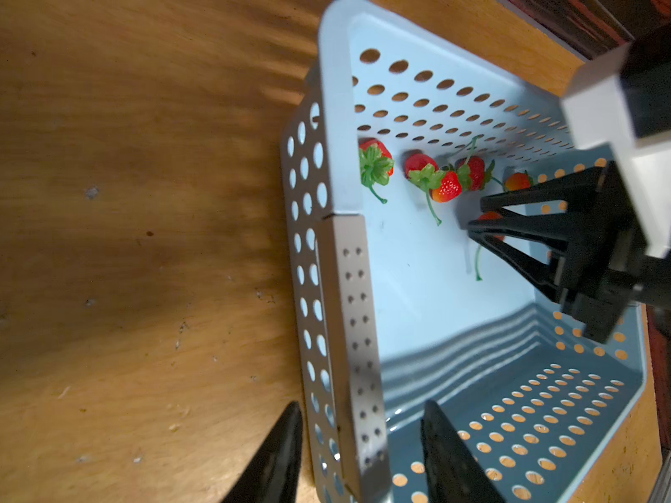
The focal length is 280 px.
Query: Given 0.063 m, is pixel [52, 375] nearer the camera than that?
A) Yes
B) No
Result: B)
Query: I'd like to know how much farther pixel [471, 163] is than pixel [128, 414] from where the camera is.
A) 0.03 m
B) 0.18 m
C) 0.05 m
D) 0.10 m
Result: D)
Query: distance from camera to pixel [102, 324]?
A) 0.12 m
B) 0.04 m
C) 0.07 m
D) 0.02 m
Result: A)
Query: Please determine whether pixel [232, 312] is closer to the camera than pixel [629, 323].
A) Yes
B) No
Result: A)
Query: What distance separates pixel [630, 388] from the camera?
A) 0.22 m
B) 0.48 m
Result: A)
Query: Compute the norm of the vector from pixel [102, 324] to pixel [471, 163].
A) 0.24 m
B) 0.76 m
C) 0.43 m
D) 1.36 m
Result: A)
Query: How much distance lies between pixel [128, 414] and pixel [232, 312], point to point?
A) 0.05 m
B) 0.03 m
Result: A)
